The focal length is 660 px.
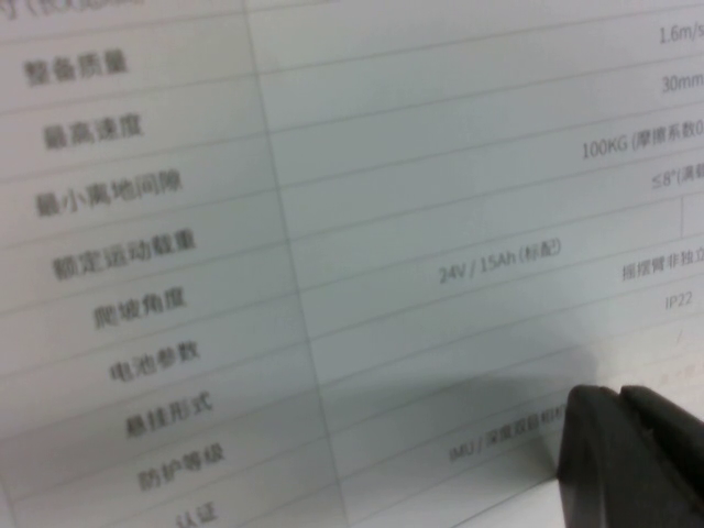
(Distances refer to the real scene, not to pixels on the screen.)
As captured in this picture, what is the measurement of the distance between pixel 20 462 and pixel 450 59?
0.274 feet

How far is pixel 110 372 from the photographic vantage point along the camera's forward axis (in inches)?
3.63

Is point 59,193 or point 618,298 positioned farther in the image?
point 618,298

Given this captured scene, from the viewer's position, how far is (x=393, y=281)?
0.336ft

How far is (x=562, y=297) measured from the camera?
0.112 meters

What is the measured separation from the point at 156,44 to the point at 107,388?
47mm

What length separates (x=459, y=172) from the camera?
0.103 m

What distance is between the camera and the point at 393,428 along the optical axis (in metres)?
0.106

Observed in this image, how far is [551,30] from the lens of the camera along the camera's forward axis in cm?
10.5

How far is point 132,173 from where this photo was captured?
0.294ft

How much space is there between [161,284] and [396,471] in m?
0.048

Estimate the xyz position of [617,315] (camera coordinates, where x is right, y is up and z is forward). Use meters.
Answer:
(0.047, -0.007, 0.116)

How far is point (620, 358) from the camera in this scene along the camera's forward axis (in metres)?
0.117

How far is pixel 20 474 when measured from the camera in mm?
91

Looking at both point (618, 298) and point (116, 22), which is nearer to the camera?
point (116, 22)

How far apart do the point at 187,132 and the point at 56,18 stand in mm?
21

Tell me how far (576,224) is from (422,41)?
0.040 m

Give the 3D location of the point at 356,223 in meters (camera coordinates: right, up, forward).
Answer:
(0.001, 0.007, 0.100)

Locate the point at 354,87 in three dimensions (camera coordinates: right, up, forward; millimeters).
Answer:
(1, 27, 97)

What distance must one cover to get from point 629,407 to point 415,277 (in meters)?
0.038
